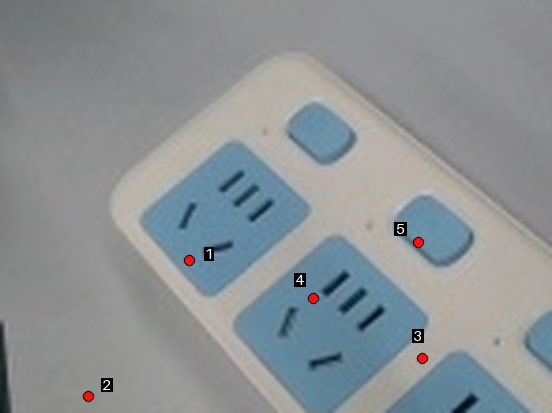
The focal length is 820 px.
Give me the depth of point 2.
Approx. 0.23 m.
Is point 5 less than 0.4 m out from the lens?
Yes.
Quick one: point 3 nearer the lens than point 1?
Yes.
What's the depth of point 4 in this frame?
Approx. 0.19 m.
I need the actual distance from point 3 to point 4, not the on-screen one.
Approx. 0.03 m.
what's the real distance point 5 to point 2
Approx. 0.10 m.
